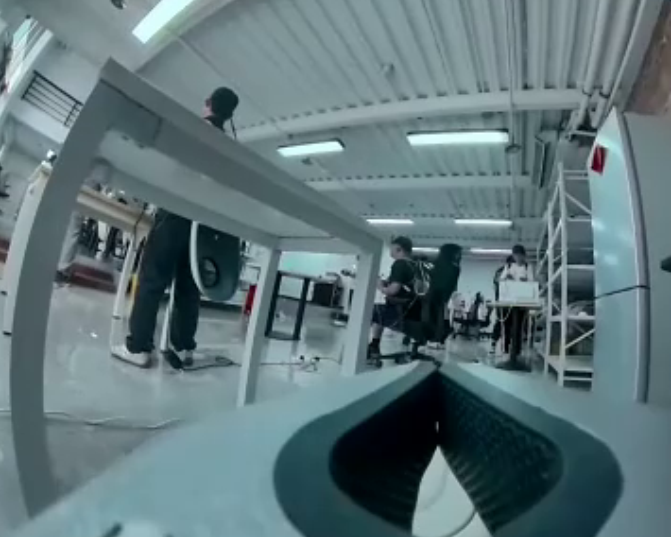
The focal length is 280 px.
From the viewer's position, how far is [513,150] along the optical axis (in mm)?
2619

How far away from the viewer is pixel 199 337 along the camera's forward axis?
2.48 m

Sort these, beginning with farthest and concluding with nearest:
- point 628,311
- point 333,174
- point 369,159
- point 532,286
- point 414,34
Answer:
point 333,174
point 369,159
point 532,286
point 414,34
point 628,311

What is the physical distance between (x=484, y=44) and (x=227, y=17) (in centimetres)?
257.3

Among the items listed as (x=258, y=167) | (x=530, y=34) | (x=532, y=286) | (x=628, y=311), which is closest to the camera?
(x=258, y=167)

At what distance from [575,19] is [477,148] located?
219.9cm

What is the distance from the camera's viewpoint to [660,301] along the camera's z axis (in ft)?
1.91

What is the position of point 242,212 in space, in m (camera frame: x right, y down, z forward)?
(-0.288, -0.164, 0.900)

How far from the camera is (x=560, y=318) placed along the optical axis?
1.86 m

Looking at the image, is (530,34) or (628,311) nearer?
(628,311)

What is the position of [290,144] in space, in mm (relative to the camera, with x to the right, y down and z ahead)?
(-743, -1801, 4143)

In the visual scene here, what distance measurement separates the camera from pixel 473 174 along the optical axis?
13.256 ft

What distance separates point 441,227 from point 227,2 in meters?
4.54

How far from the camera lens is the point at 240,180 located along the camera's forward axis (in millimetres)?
534

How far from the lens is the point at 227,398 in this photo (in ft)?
4.31

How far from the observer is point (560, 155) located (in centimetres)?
246.8

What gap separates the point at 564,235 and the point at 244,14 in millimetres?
3625

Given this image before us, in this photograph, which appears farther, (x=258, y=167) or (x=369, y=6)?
(x=369, y=6)

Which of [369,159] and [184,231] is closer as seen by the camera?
[184,231]

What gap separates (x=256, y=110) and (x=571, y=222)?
14.074 ft

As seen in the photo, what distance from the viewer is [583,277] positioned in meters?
1.90

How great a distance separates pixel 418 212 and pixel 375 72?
3042 mm

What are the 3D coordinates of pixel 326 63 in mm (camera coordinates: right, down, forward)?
(-233, -2182, 2706)
